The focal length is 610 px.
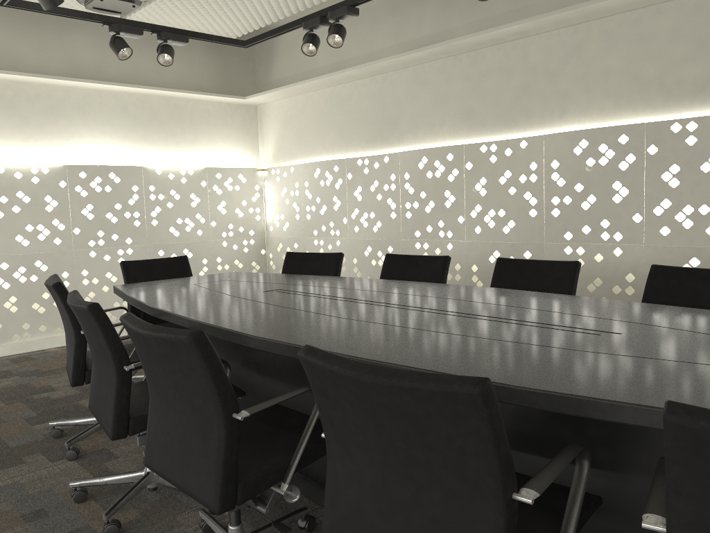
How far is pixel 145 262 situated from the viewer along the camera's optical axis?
11.9 feet

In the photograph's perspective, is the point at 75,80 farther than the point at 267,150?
No

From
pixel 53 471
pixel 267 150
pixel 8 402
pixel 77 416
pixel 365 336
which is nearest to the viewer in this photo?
pixel 365 336

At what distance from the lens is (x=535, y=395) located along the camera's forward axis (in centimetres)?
120

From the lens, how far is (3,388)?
146 inches

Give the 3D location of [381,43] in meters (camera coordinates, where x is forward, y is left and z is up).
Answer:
(4.70, -0.20, 1.70)

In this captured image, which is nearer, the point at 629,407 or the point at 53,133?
the point at 629,407

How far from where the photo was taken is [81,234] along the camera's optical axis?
15.7 feet

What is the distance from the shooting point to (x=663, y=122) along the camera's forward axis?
10.5ft

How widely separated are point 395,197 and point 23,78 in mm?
2832

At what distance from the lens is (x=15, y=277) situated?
447 cm

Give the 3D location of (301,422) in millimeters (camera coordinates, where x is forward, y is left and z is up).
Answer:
(1820, 157, -463)

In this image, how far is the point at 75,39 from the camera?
4.81m

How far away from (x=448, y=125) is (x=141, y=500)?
3.12 metres

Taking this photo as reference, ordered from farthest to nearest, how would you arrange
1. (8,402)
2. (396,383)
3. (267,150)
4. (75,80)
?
1. (267,150)
2. (75,80)
3. (8,402)
4. (396,383)

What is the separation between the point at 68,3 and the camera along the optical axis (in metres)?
4.31

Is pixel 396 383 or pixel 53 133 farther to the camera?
pixel 53 133

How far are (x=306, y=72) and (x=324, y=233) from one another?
1.42m

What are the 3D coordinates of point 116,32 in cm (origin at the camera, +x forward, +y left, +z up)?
(341, 132, 129)

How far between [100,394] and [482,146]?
294cm

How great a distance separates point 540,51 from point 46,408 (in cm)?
350

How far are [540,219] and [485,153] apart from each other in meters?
0.60

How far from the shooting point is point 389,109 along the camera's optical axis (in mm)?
4701
